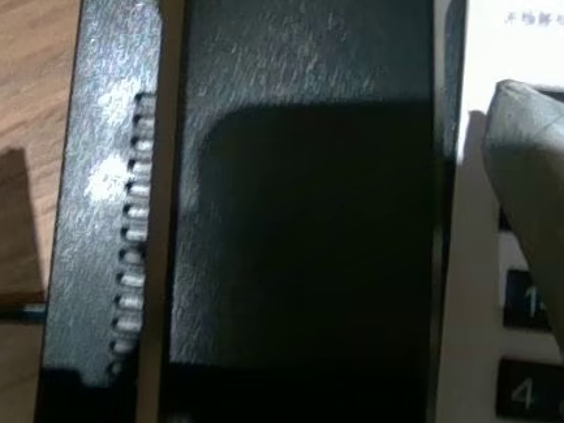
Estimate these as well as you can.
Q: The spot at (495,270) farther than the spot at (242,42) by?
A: Estimated 1.5 in.
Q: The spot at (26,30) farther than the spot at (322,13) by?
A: Estimated 3.0 in.
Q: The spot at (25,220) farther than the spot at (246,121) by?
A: Estimated 2.9 in.
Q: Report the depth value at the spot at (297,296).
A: Close to 4.5 in.
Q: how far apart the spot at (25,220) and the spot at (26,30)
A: About 1.8 in, straight-line.
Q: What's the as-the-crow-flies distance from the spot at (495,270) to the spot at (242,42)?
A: They're about 2.5 in apart.
